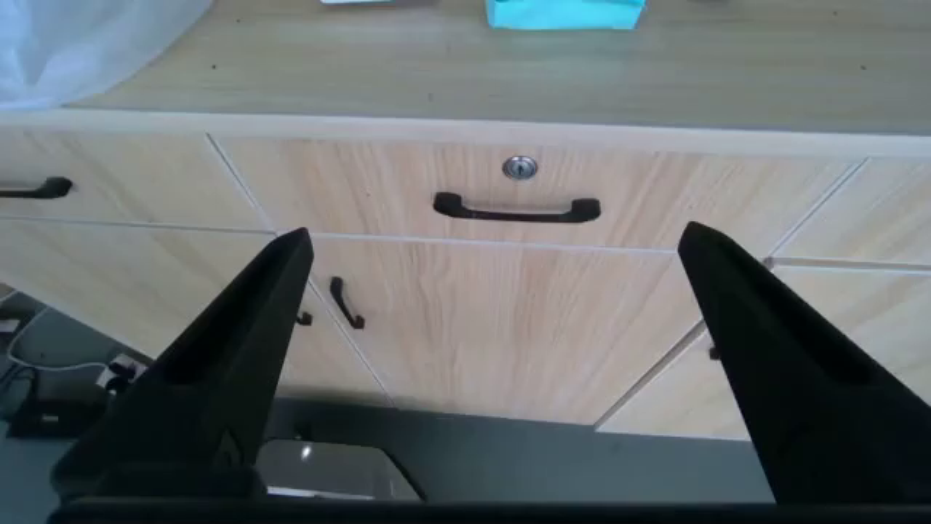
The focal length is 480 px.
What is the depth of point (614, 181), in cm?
33.5
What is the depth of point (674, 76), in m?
0.321
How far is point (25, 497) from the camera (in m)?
1.016
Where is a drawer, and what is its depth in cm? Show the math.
Pixel: (330, 187)
Edges: (246, 181), (811, 207)
Size in pixels = √((811 − 246)² + (207 − 181)²) = 566 px
Real size ≈ 42.4 cm
Depth = focal length × real size / size in pixels = 480 × 42.4 / 566 = 36.0 cm
